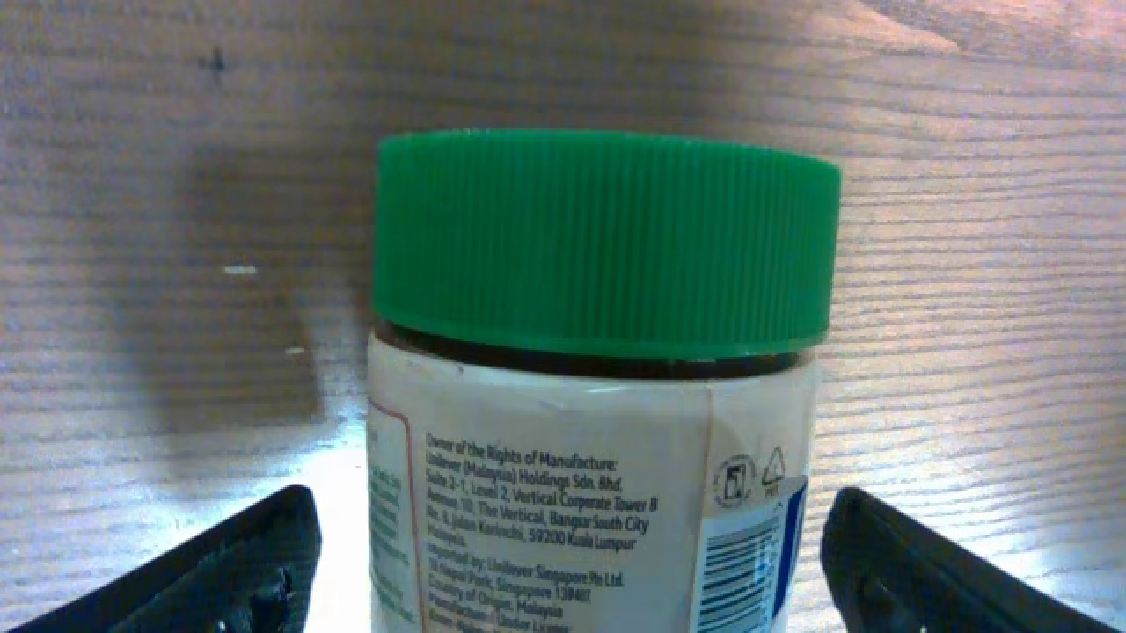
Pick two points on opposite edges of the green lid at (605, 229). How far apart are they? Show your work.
True size ≈ 2.1 cm
Endpoints: (597, 354), (612, 135)
Size in pixels = sqrt((612 - 597)^2 + (354 - 135)^2) = 220 px
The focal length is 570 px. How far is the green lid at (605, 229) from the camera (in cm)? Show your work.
Distance from the camera = focal length * true size / size in pixels = 570 * 2.1 / 220 = 5.4 cm
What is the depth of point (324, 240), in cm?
10.6
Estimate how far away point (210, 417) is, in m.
0.107
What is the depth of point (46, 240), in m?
0.094
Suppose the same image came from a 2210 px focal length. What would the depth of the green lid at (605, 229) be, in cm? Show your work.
Distance from the camera = focal length * true size / size in pixels = 2210 * 2.1 / 220 = 21.1 cm
